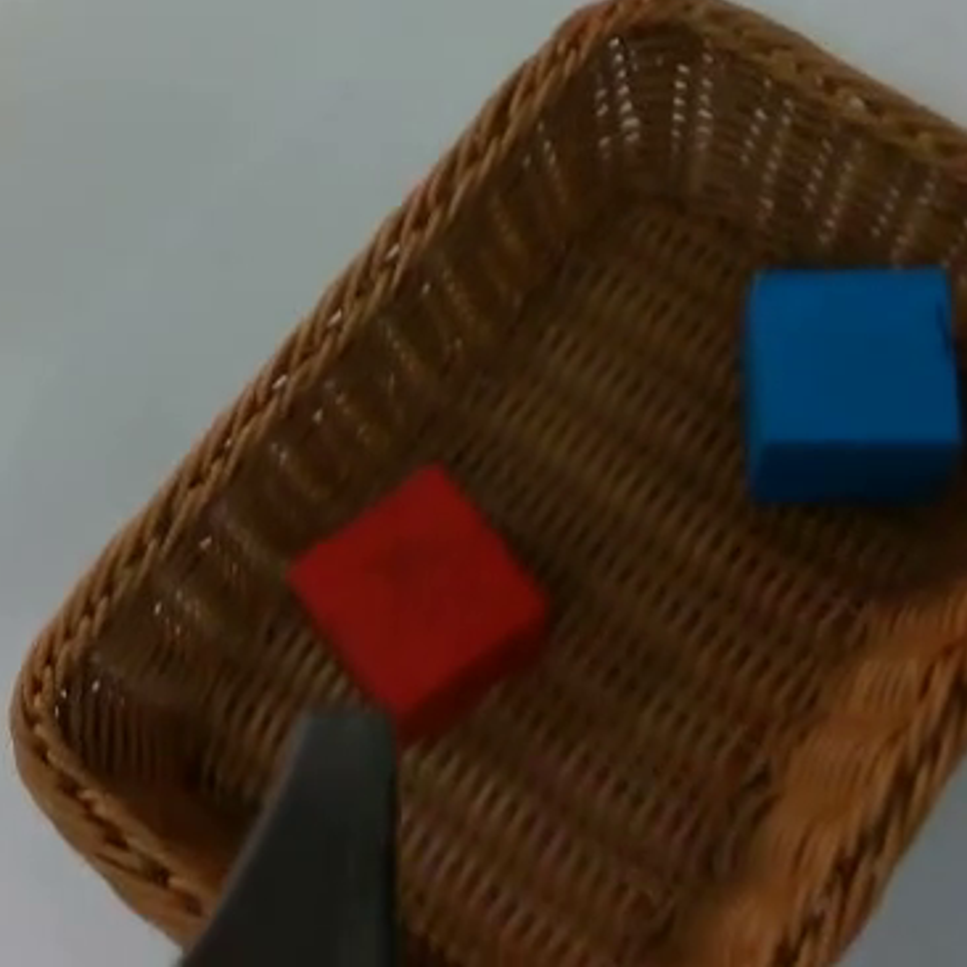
Operator: Before I pick it up, is the red cube located at [418, 598] wider than 11cm? (Y/N)
Robot: N
Operator: how wide the blue cube located at [854, 413] is, in centimetres?
Robot: 5.1
Operator: Checking: how far is the basket located at [759, 690] from my camera right now, in centimetres?
Robot: 43.9
Operator: Tell me the distance between the basket located at [759, 690] and the red cube located at [418, 598]. Answer in centimetres.
Robot: 10.4
Operator: the depth at the red cube located at [418, 598], in centimetres?
Robot: 40.7
